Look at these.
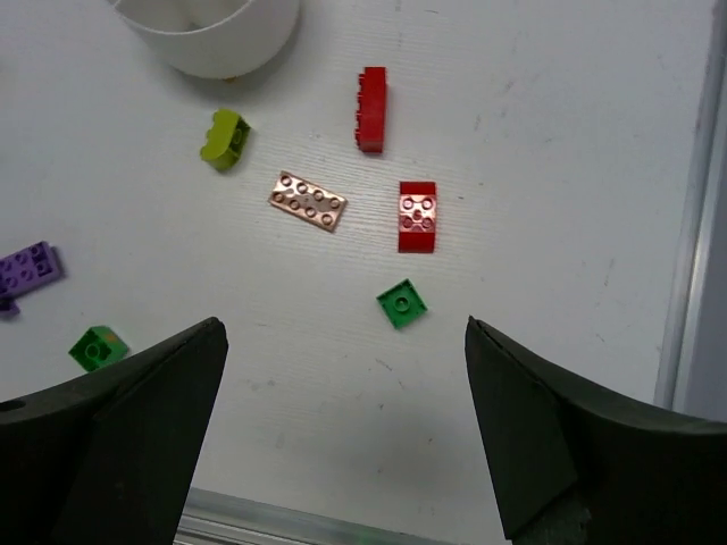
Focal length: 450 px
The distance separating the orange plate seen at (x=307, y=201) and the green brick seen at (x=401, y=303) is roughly 12.2 centimetres.
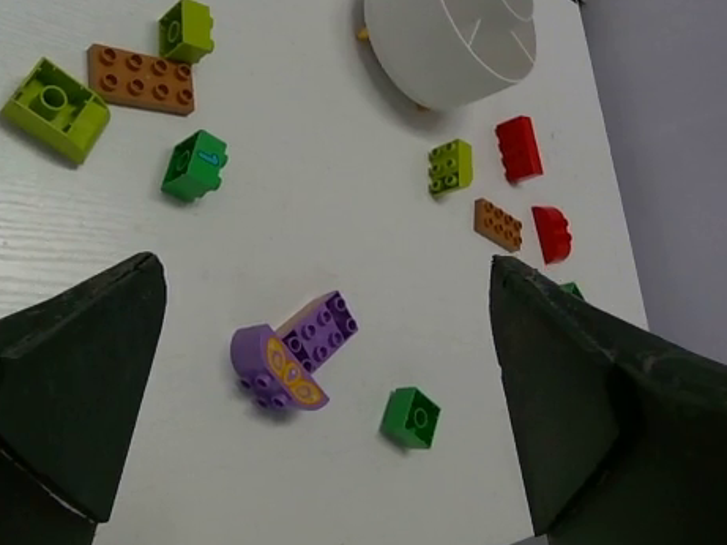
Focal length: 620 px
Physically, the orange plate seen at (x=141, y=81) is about 6.2 centimetres in length.
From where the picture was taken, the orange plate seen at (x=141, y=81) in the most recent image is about 36.4 centimetres away.
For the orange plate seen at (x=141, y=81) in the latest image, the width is 3.3 centimetres.
